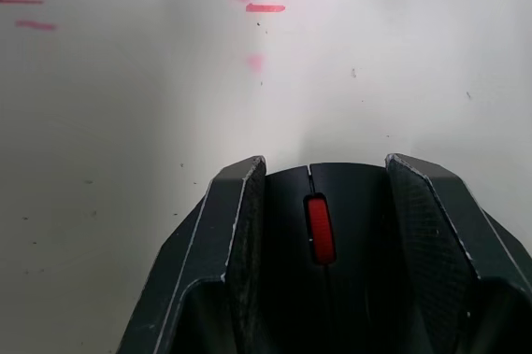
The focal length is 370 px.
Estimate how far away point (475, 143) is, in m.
0.12
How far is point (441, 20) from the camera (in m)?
0.13
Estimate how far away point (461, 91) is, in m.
0.12
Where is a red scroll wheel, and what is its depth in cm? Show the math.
Pixel: (319, 232)
Endpoints: (315, 197), (326, 264)
Size in the image = √((326 − 315)² + (264 − 197)²) = 68 px
Physical size ≈ 1.6 cm
Distance = focal length × physical size ÷ size in the image = 370 × 1.6 ÷ 68 = 8.7 cm
